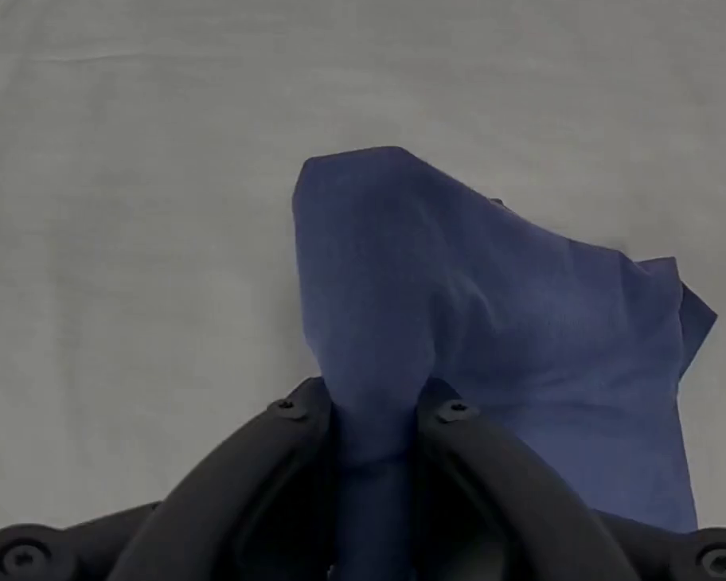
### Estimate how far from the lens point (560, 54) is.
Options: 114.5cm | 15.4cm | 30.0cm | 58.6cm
30.0cm

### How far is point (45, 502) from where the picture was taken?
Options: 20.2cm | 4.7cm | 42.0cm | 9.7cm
20.2cm

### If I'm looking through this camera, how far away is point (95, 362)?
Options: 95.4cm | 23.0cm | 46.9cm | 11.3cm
23.0cm

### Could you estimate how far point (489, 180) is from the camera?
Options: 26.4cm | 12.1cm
26.4cm

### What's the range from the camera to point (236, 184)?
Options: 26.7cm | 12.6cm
26.7cm

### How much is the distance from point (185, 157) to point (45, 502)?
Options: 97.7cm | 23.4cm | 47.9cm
23.4cm

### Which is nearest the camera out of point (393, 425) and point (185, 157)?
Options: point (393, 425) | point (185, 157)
point (393, 425)

